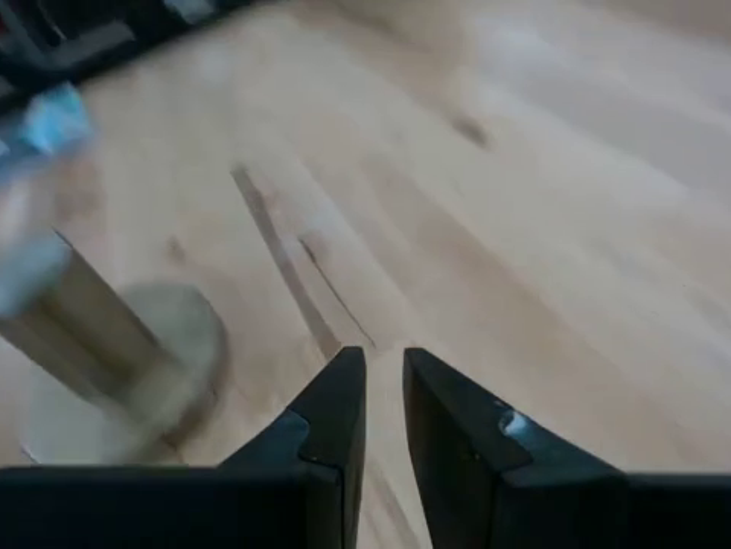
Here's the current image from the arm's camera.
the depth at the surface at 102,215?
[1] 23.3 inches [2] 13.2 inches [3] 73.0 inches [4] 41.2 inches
2
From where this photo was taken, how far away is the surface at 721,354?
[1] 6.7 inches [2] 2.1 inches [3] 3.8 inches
1
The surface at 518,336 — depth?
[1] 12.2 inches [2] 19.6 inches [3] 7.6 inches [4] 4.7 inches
3
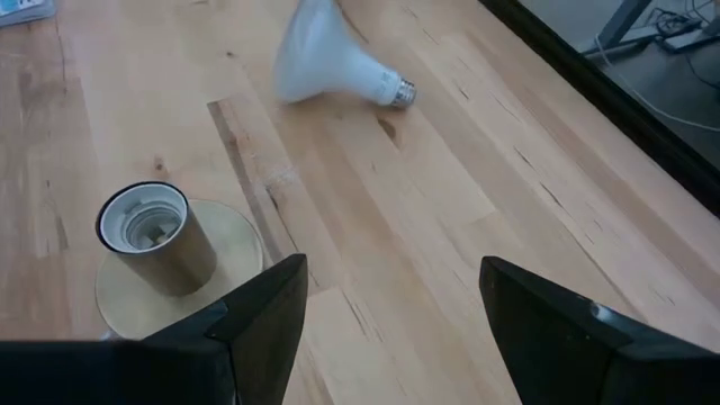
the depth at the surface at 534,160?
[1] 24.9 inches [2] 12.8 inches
2
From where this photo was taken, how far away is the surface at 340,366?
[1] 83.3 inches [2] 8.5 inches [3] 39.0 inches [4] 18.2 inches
2
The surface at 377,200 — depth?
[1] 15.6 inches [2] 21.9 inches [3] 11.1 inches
3
